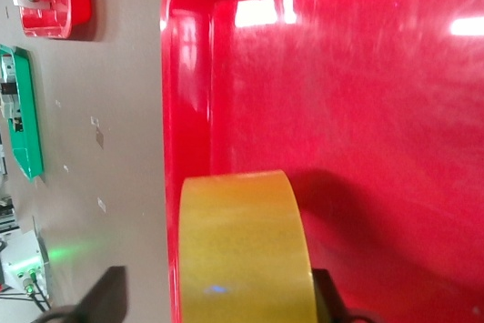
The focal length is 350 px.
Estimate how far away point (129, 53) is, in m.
0.37
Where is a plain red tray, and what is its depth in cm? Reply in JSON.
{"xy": [372, 77], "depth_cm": 16.3}
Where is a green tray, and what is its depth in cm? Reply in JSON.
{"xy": [30, 168], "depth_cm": 88.0}
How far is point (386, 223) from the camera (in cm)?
17.0
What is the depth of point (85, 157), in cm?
57.2
